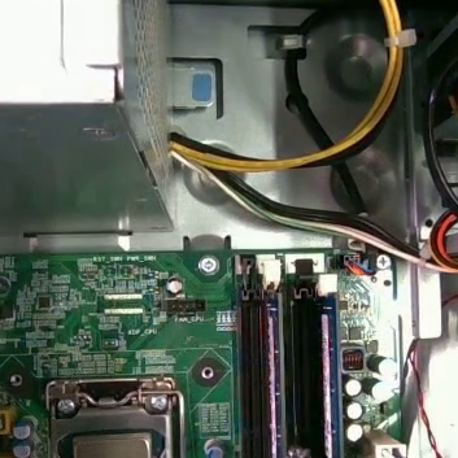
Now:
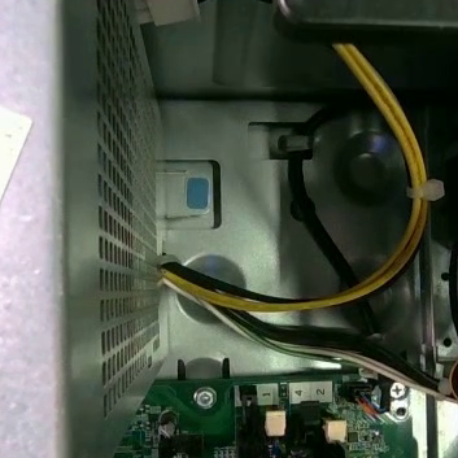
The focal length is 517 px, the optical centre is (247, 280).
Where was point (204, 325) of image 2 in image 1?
[207, 206]
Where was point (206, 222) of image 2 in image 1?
[210, 113]
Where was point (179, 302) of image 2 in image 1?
[186, 186]
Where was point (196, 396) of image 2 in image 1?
[200, 263]
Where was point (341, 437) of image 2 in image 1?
[333, 292]
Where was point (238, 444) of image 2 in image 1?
[238, 306]
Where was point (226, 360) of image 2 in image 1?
[228, 237]
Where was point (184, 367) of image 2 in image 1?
[189, 242]
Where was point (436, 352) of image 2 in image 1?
[419, 233]
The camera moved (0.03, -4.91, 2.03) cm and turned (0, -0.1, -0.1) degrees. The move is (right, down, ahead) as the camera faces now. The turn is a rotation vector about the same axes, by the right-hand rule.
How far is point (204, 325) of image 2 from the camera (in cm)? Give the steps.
In image 1: (207, 206)
Lens distortion: small
Without the rotation = (207, 206) rotated by (0, 0.1, 0.1) degrees = (208, 206)
Shift in y = 206 - 325 = -119 px
Pixels from centre = 206 - 280 = -74 px
Depth = (focal length * move down - pixels from centre * move ahead) / shift = (517 * (-4.91) - (-74) * 2.03) / (-119) = (-2538.47 - (-150.22)) / (-119) = -2388.25 / (-119) = 20.1 cm
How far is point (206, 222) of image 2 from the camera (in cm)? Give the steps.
In image 1: (210, 113)
Lens distortion: small
Without the rotation = (210, 113) rotated by (0, 0.1, 0.1) degrees = (211, 113)
Shift in y = 113 - 222 = -109 px
Pixels from centre = 113 - 280 = -167 px
Depth = (focal length * move down - pixels from centre * move ahead) / shift = (517 * (-4.91) - (-167) * 2.03) / (-109) = (-2538.47 - (-339.01)) / (-109) = -2199.46 / (-109) = 20.2 cm
